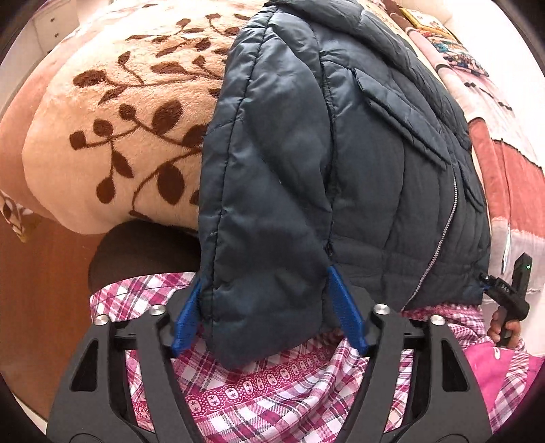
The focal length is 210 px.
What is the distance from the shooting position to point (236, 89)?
0.304 ft

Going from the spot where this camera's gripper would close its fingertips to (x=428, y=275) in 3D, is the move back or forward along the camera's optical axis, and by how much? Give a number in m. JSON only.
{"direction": "forward", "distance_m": 0.065}

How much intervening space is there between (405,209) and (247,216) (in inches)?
5.16

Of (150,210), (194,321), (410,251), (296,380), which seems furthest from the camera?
(410,251)

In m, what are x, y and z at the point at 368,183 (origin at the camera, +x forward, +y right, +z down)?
(0.129, 0.068, -0.023)

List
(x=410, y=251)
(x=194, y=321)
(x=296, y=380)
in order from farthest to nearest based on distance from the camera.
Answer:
(x=410, y=251)
(x=296, y=380)
(x=194, y=321)

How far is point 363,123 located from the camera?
0.413ft

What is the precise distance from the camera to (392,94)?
142mm

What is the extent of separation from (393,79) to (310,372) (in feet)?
0.944

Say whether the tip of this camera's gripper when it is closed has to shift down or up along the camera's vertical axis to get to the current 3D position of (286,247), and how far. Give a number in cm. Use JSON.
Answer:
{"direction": "up", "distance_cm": 2.0}

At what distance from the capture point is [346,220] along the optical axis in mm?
127

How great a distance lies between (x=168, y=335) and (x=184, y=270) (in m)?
0.082

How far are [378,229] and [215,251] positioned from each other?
0.114m

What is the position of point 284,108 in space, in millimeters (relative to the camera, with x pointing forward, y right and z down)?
(97, 8, -57)

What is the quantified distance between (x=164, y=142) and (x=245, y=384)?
0.155 meters

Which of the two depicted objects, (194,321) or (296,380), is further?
(296,380)

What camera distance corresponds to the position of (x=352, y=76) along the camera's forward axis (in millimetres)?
132

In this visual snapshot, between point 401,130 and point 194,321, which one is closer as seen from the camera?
point 194,321

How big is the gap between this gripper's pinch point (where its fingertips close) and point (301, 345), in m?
0.070

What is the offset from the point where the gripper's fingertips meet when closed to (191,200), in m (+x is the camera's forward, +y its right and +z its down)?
(0.002, -0.052, -0.046)

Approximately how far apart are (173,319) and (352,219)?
0.383 feet

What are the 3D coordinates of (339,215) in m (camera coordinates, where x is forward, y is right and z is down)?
(0.125, 0.044, -0.001)

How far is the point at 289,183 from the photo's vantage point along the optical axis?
0.103 meters

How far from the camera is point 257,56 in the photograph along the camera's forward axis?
0.328 feet

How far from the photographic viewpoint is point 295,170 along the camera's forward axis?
0.336 ft

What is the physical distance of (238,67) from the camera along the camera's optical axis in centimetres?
9.7

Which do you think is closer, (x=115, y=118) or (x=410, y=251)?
(x=115, y=118)
